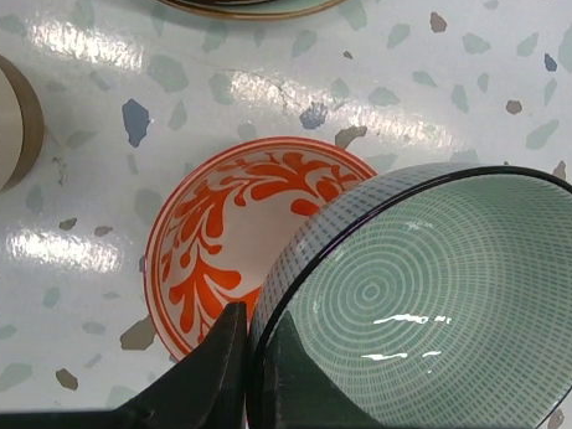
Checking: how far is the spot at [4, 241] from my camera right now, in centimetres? approx. 23.1 centimetres
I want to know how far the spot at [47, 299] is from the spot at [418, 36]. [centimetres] approx. 23.3 centimetres
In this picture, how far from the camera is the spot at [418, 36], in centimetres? approx. 25.6 centimetres
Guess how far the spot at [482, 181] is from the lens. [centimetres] approx. 14.6 centimetres
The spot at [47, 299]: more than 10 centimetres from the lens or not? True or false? true
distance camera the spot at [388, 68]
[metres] approx. 0.256 metres
